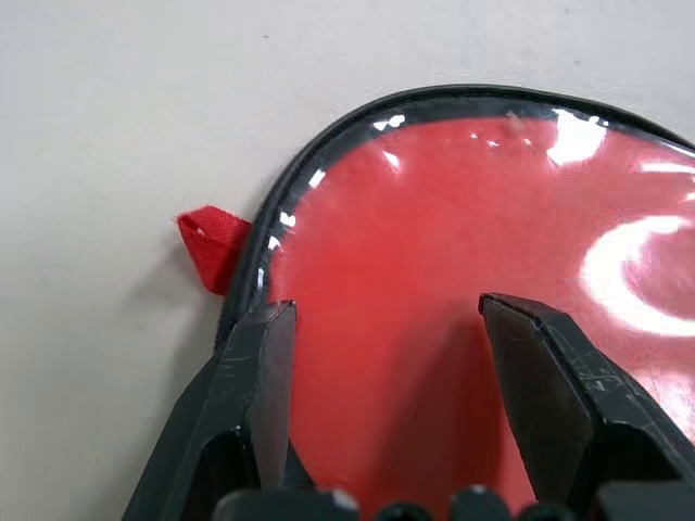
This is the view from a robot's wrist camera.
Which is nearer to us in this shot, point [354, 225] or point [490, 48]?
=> Point [354, 225]
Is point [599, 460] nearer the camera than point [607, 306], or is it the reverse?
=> Point [599, 460]
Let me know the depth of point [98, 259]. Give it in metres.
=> 0.12 m
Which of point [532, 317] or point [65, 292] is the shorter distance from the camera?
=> Point [532, 317]
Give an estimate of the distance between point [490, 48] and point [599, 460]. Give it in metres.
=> 0.18 m
